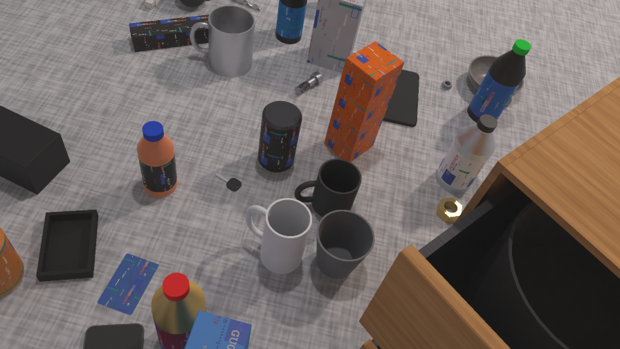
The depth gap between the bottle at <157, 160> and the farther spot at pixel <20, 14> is 28.9cm.
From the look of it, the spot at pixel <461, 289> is 50.9cm from the camera.
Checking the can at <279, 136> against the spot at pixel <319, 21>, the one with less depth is the can at <279, 136>.
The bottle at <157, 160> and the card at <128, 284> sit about 18.8cm from each other.
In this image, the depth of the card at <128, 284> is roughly 77.4cm.
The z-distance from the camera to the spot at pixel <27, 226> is 80.6cm.
